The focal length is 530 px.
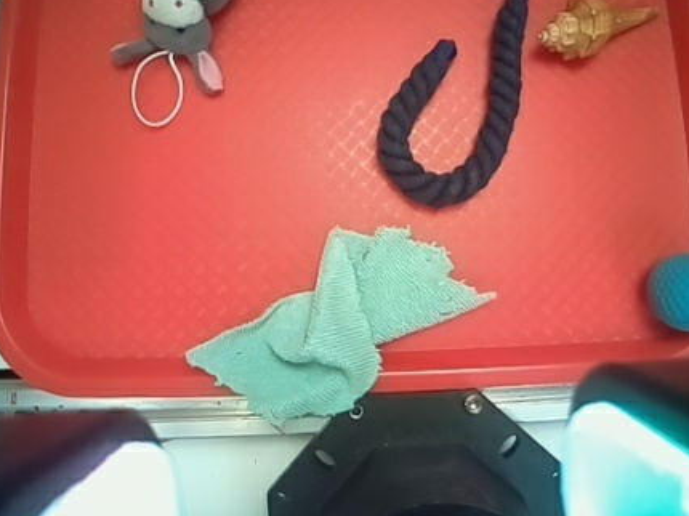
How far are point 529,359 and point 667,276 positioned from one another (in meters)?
0.081

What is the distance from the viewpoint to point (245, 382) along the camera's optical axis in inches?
10.34

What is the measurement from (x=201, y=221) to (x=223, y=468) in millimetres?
129

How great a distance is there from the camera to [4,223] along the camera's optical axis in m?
0.272

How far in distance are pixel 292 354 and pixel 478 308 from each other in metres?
0.099

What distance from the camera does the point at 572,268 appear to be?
27.9 centimetres

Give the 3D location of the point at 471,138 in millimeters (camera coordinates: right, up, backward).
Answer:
(69, 65, -281)

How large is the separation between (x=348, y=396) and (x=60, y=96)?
0.221 m

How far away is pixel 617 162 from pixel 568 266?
0.066m

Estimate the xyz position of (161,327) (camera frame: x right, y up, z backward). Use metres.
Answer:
(-0.095, -0.036, -0.280)

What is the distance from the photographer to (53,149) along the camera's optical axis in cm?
28.4

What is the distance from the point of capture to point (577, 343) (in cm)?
27.7

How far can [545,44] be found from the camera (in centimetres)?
27.6

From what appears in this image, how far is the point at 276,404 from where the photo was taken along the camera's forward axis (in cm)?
26.0

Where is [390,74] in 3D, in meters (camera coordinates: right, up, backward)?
(0.024, 0.100, -0.283)

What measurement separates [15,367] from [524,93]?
0.305 metres

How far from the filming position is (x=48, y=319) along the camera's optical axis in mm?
282

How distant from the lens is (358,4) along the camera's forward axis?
28.4 centimetres
